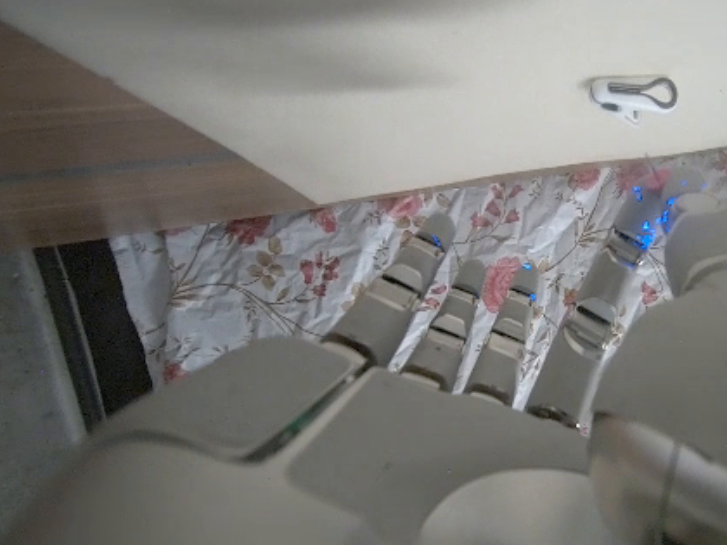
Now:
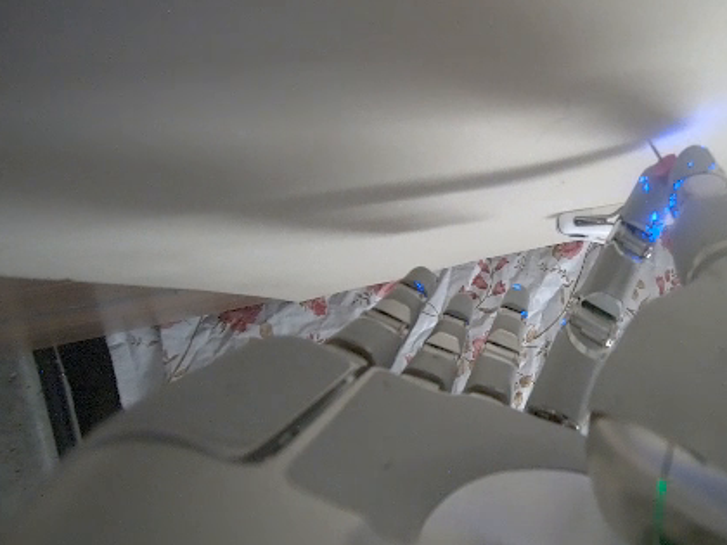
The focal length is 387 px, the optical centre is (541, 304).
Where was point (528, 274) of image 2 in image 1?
[543, 203]
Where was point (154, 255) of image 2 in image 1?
[183, 49]
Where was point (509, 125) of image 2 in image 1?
out of view
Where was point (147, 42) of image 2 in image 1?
out of view
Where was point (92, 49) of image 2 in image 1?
out of view
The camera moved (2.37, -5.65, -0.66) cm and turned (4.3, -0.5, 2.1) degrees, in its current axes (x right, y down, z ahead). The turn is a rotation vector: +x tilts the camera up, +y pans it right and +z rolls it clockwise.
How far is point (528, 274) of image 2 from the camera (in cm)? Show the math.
Match in image 1: (543, 203)
Lens distortion: small, but non-square pixels can throw off triangulation
Depth: about 63.5 cm
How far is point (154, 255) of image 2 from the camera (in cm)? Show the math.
Match in image 1: (183, 49)
Lens distortion: small, but non-square pixels can throw off triangulation
Depth: about 16.7 cm
